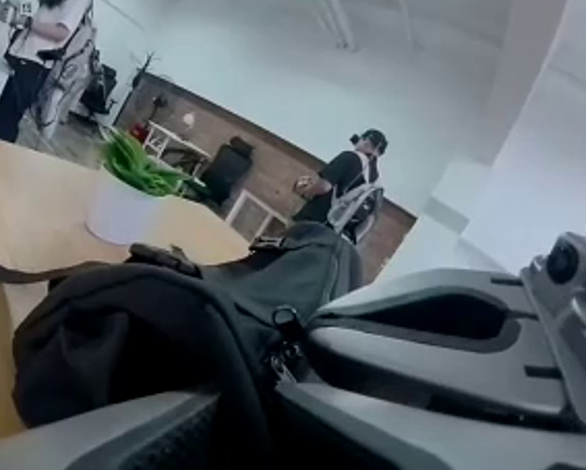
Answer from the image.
less depth (the spot at pixel <226, 119> vs the spot at pixel <42, 288>): spot at pixel <42, 288>
the spot at pixel <489, 100> camera distance (m): 1.78
the spot at pixel <108, 110> range from camera (m): 4.59
distance from camera to the spot at pixel <228, 189> (m): 3.65
the spot at pixel <77, 139> compared to the spot at pixel <415, 402>, nearer: spot at pixel <415, 402>
measured distance the spot at pixel <77, 139> to the spot at pixel <415, 402> (m): 4.75
